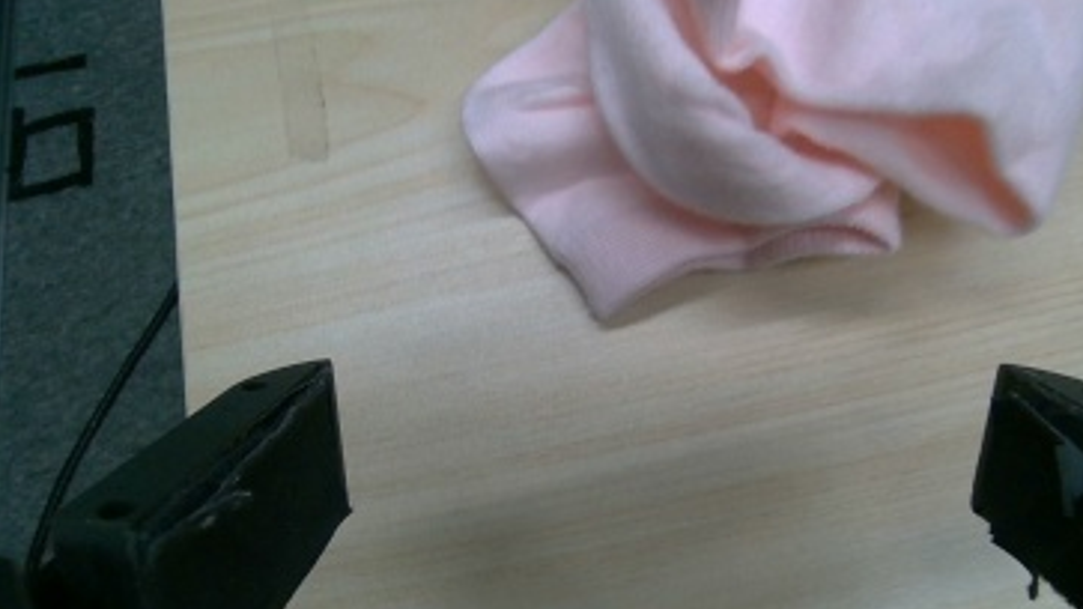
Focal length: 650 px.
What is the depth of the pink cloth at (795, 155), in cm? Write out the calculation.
Real span ≈ 10.9 cm
Endpoints: (475, 155), (1066, 155)
Span in pixels = 1066 − 475 = 591 px
Depth = focal length × real span / span in pixels = 650 × 10.9 / 591 = 12.0 cm
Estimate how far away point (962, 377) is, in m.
0.134
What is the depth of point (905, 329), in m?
0.136
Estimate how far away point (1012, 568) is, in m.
0.125
